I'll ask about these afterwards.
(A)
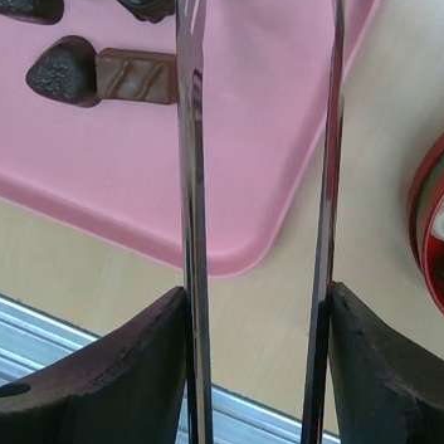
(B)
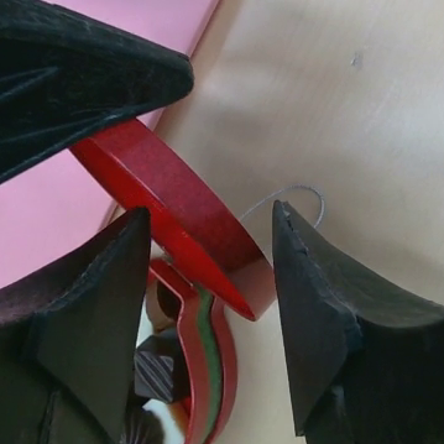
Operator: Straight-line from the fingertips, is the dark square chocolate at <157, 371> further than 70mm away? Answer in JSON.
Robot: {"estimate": true}
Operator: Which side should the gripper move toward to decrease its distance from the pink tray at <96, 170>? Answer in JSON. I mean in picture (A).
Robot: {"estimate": "left"}
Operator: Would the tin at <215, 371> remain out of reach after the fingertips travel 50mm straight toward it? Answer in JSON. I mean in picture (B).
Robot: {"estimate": true}
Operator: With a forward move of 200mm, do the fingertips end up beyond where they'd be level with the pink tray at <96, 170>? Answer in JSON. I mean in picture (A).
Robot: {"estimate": true}
